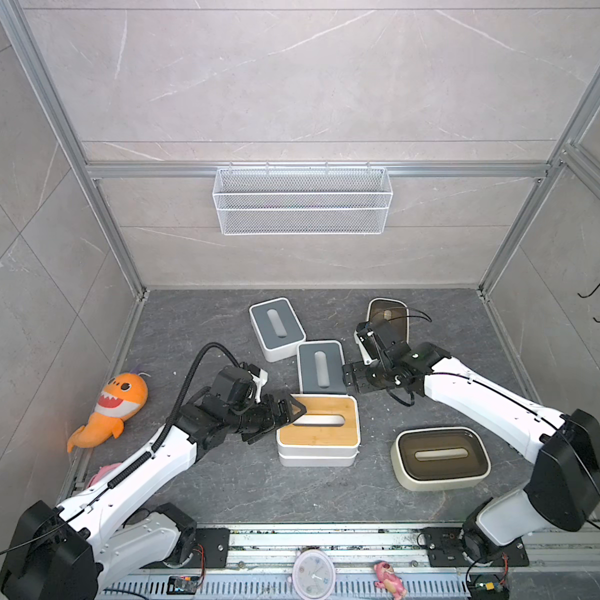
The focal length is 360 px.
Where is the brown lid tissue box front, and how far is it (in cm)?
(422, 460), 81.3 cm
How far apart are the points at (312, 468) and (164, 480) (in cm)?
42.5
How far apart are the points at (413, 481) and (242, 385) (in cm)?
43.4
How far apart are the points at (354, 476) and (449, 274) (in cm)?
75.4
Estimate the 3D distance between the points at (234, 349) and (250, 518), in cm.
45.3
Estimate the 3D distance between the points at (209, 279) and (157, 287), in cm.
18.8
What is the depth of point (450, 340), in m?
1.102
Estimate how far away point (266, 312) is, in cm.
110.6
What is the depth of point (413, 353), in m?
0.617
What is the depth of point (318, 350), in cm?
100.8
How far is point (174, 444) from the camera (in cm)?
53.7
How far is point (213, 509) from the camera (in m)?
0.802
